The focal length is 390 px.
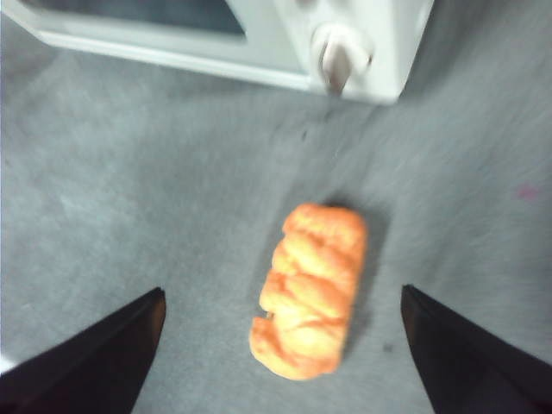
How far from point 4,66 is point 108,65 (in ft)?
0.500

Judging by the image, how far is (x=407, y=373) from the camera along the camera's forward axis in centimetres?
24.1

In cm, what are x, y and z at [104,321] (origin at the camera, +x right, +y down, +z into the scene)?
(-4.5, 2.9, 9.8)

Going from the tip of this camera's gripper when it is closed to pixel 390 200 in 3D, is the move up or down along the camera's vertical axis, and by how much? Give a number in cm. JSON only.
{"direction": "up", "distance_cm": 3.3}

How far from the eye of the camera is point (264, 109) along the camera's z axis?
1.073 feet

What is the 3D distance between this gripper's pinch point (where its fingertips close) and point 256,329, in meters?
0.125

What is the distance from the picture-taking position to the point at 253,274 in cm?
28.9

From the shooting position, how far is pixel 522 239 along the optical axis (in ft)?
0.796

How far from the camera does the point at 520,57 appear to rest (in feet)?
0.902

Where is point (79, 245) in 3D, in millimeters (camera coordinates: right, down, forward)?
(-177, 35, 342)

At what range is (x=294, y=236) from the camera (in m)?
0.252

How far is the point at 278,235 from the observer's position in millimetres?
292

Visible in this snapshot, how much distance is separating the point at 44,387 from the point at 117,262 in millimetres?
272

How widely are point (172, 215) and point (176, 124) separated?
0.084 metres

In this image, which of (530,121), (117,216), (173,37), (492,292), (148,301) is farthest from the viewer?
(117,216)

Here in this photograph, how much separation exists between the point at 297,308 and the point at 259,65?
17.9 centimetres

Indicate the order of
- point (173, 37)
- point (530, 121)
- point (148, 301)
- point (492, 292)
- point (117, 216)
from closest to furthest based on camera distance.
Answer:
point (148, 301), point (492, 292), point (530, 121), point (173, 37), point (117, 216)

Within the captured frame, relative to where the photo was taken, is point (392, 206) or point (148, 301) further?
point (392, 206)

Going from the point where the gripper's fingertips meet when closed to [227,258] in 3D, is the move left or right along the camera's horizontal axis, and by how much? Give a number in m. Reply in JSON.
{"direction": "left", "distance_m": 0.044}

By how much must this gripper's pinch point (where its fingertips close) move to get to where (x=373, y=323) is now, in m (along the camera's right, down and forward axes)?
(0.058, 0.047, 0.132)

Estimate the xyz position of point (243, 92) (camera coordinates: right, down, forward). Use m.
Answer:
(-0.034, -0.098, 0.338)

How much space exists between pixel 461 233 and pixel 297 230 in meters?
0.106

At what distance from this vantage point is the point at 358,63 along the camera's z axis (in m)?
0.229

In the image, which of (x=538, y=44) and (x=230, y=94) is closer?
(x=538, y=44)

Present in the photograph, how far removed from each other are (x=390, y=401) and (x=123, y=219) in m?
0.249

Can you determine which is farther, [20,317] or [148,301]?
[20,317]

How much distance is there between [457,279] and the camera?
24.7 centimetres
